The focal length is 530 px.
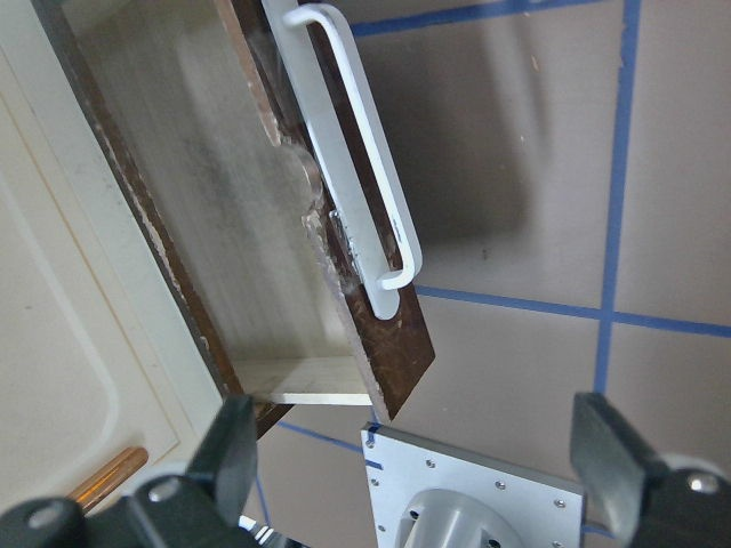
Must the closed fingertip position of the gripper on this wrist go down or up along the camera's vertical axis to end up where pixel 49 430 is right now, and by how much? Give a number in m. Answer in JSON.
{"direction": "down", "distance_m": 0.046}

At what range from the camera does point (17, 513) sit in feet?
0.300

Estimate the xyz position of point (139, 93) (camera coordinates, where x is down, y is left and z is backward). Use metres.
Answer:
(-0.118, 0.154, -0.350)

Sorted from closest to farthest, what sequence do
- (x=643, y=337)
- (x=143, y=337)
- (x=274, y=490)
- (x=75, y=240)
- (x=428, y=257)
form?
(x=75, y=240)
(x=143, y=337)
(x=643, y=337)
(x=428, y=257)
(x=274, y=490)

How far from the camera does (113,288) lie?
32.1 cm

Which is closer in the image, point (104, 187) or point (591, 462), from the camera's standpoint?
point (591, 462)

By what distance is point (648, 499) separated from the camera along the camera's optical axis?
0.106 metres

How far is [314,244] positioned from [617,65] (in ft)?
0.760

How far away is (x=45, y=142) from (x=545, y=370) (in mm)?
419

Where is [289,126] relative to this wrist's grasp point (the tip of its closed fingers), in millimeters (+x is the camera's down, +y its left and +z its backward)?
(-114, 56, -118)

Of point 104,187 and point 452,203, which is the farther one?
point 452,203

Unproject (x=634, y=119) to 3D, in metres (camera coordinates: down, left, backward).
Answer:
(-0.102, -0.174, -0.357)

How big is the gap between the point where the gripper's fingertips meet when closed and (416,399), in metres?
0.437

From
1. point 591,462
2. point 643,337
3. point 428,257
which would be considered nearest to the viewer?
point 591,462

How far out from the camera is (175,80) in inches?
13.55

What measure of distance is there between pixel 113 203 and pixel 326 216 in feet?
0.451

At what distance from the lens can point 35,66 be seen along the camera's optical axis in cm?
30.1

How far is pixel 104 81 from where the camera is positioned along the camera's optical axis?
349 mm

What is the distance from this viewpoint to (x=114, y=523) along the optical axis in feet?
0.317

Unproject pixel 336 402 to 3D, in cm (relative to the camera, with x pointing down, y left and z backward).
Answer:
(9.0, 2.6, -36.8)

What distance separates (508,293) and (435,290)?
71mm

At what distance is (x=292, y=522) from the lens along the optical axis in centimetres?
83.3

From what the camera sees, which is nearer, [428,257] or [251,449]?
[251,449]

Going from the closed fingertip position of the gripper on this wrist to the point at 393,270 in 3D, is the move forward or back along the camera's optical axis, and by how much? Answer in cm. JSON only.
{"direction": "forward", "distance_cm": 16.5}

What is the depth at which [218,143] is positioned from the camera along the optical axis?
0.353 meters

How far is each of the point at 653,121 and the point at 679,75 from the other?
0.031 meters

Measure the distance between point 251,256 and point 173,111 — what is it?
0.358 feet
